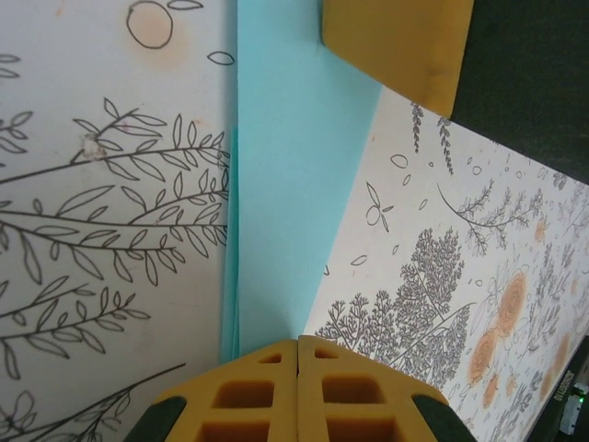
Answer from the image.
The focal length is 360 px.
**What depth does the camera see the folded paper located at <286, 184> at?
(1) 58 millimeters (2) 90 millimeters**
2

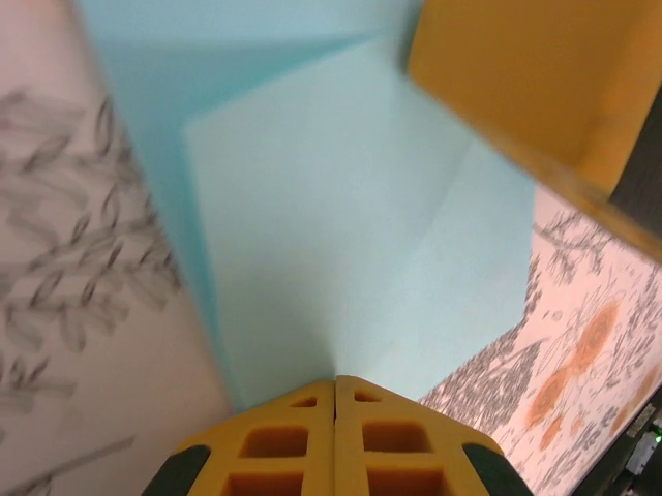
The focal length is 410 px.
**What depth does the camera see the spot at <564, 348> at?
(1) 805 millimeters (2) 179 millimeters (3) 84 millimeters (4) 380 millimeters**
2

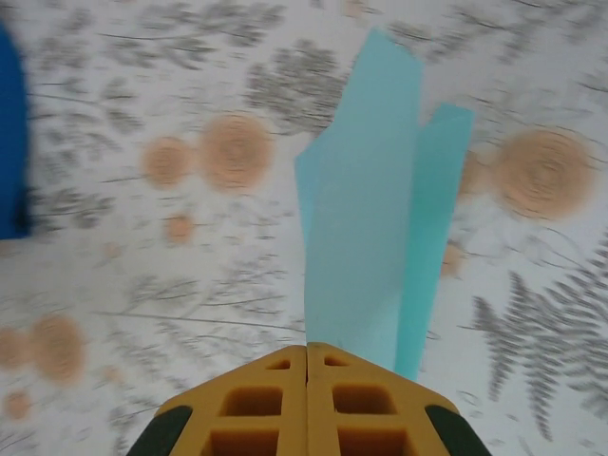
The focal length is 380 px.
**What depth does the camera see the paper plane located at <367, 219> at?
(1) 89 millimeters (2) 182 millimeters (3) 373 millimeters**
2

